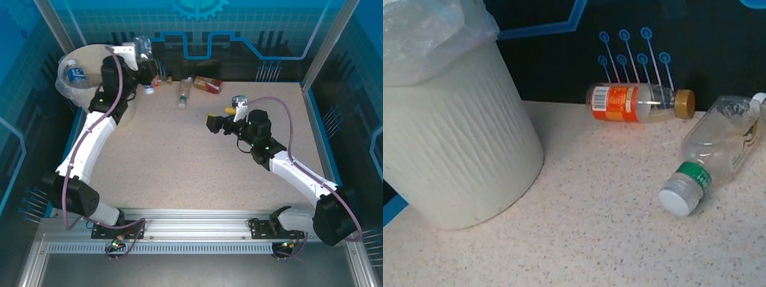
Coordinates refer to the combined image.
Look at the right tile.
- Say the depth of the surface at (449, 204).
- 55.0 cm
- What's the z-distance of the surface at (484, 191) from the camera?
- 55.2 cm
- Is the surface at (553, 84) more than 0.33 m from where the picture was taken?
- Yep
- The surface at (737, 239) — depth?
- 40.4 cm
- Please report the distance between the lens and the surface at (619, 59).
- 62.9 cm
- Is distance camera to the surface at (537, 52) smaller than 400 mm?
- Nope
